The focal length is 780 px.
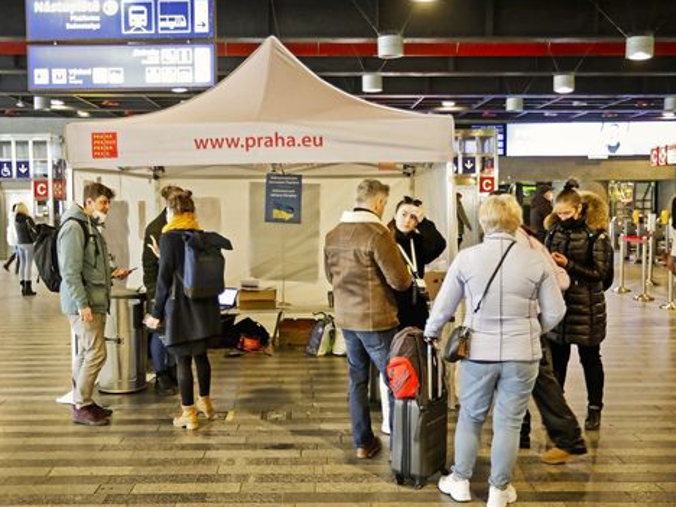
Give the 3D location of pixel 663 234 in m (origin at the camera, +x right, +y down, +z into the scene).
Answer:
(8.62, -0.50, 21.04)

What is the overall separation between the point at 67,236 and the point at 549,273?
3291 mm

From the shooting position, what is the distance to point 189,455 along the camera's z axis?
16.2 ft

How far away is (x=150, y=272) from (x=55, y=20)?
3097 mm

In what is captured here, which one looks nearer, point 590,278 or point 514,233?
point 514,233

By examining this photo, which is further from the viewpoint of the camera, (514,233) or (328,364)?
(328,364)

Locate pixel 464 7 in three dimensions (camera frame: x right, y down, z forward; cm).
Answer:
(195, -381, 1213)

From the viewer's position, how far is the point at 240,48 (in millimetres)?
15518

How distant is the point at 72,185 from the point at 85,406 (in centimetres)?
172

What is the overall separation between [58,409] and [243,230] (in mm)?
3145

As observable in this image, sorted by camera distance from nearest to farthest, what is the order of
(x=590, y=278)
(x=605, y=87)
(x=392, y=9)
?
(x=590, y=278) → (x=392, y=9) → (x=605, y=87)

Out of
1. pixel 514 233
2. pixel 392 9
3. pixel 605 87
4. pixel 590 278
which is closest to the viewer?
pixel 514 233

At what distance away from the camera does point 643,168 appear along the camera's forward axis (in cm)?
2961

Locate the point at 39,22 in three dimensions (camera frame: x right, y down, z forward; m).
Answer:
(-2.97, -2.30, 7.62)

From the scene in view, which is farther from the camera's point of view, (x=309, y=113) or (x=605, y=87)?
(x=605, y=87)

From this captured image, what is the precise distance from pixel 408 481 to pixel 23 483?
87.7 inches

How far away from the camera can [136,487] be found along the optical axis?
14.4 feet

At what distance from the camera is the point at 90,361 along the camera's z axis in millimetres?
5526

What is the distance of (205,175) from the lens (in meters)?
8.43

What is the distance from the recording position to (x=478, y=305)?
3.89 meters

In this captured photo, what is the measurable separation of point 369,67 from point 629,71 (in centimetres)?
568

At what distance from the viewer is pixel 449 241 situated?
5.66 meters

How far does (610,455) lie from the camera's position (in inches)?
197
